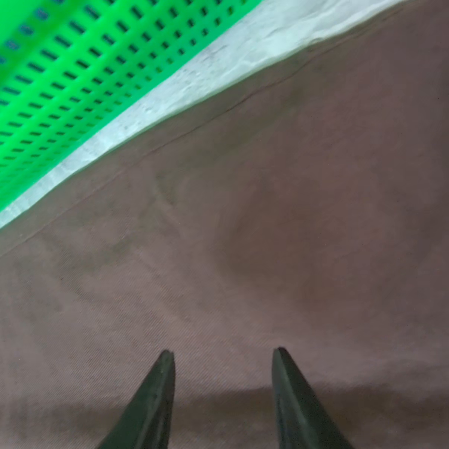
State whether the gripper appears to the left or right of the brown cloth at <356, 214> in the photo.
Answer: left
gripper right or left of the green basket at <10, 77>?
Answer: right
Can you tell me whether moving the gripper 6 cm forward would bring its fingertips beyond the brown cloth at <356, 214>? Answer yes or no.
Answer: yes
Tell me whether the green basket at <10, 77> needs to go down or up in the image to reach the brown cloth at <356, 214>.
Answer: down
